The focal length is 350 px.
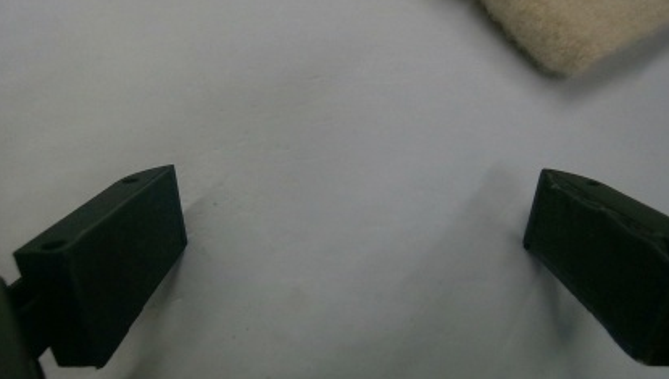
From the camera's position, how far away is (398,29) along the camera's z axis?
0.13 meters

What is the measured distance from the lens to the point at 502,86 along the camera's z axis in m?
0.12

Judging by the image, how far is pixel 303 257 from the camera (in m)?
0.10

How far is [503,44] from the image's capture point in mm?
131

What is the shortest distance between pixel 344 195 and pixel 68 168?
0.277 ft

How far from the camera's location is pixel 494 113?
0.388ft

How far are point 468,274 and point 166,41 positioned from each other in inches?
5.09

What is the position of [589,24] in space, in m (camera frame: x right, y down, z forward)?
(0.096, -0.062, 0.131)

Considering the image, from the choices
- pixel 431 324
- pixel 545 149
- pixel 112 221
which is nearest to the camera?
pixel 112 221

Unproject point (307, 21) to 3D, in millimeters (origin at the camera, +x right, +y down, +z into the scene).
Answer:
(-10, -64, 133)

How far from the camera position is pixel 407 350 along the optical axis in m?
0.09

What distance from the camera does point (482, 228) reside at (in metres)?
0.10

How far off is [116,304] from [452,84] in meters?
0.12

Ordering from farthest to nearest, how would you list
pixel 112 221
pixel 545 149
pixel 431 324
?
pixel 545 149 → pixel 431 324 → pixel 112 221

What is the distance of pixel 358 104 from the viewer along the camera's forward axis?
0.12 metres

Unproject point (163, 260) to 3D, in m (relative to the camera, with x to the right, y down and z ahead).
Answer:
(-0.038, 0.016, 0.077)

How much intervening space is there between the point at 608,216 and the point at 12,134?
161 mm

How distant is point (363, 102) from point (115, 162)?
8.1cm

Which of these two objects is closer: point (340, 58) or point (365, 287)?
point (365, 287)

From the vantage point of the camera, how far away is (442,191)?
4.17 inches

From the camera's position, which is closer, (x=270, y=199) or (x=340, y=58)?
(x=270, y=199)

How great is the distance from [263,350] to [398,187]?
0.06 m

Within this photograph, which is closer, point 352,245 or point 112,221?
point 112,221
